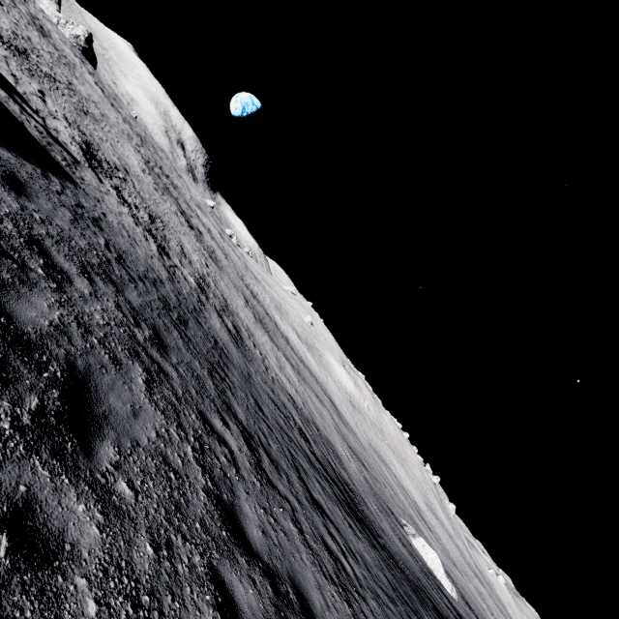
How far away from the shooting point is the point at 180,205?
150ft

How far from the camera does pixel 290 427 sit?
15.1 m

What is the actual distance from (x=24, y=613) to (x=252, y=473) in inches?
190

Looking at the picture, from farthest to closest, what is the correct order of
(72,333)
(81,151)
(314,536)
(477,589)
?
(477,589) → (81,151) → (314,536) → (72,333)

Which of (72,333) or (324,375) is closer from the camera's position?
(72,333)

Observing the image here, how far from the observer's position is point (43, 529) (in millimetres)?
2023

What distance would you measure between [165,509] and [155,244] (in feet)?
57.1

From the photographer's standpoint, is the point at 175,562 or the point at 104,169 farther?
the point at 104,169

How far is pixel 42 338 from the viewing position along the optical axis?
136 inches

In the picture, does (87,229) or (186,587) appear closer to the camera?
(186,587)

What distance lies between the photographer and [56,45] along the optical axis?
41.1 metres

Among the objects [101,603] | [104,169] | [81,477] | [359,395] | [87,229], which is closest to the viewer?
[101,603]

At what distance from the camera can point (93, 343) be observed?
4.34 meters

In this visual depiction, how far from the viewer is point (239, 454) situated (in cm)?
629

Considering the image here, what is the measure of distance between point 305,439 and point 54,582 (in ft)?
50.7

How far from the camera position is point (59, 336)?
12.4 feet

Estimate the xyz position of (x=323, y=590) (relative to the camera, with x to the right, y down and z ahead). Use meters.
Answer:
(0.23, 4.65, 5.12)

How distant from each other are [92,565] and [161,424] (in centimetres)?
233

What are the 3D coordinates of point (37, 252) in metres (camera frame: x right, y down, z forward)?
(-4.29, -0.89, 4.87)

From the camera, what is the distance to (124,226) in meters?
14.1

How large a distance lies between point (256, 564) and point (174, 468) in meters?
1.62

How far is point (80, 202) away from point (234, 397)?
828 cm

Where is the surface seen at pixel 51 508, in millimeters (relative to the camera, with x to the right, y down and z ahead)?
(-1810, 1396, 2174)
